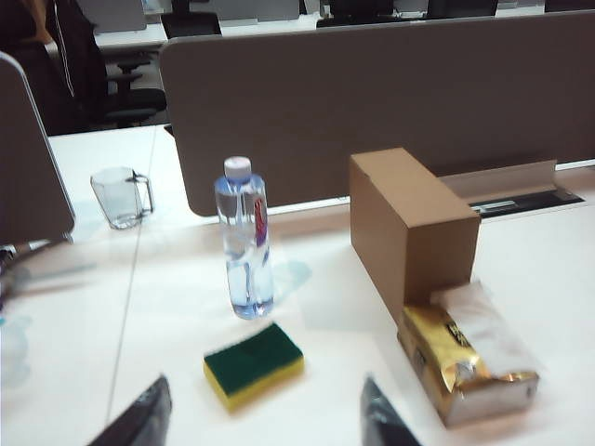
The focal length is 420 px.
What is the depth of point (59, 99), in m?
2.123
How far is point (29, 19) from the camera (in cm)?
178.7
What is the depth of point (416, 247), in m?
0.502
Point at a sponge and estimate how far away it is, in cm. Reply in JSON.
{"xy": [255, 365], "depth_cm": 50.2}
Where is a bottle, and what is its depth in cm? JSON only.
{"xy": [244, 241], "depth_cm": 54.5}
